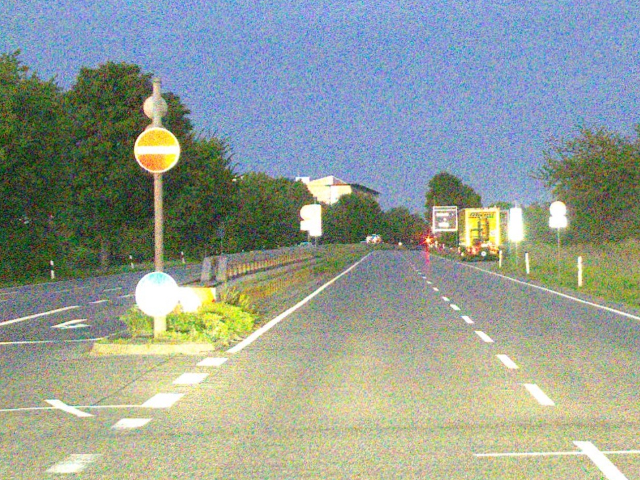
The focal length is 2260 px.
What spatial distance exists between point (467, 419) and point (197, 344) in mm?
10301

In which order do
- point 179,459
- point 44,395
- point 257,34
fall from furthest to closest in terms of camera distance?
point 257,34, point 44,395, point 179,459

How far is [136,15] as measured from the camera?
99.0 feet

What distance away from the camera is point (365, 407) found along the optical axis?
20.5 m

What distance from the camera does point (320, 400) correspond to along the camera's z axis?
21.3m

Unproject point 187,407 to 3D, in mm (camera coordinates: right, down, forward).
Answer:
(-1180, 1488, 20267)

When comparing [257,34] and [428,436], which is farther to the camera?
[257,34]

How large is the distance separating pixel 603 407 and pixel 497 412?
1.26 metres

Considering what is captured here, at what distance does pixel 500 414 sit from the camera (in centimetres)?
1972

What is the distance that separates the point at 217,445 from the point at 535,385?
7649 millimetres

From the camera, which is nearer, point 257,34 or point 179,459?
point 179,459

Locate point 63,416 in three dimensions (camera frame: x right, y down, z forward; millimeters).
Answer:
(-2170, 1485, 19257)

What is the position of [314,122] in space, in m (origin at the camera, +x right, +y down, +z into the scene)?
(-0.07, -1.58, 30.71)

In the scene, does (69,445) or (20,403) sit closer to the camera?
(69,445)

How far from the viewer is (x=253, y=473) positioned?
48.5 feet

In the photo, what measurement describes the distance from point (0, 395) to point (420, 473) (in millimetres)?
8210

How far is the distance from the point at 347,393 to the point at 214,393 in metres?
1.31

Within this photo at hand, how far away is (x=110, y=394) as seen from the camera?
21776 mm

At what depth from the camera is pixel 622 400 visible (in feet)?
71.0

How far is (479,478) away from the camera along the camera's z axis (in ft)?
48.0

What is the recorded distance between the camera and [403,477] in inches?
578

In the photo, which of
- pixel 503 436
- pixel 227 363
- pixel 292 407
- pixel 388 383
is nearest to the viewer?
pixel 503 436

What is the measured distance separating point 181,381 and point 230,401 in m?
2.61
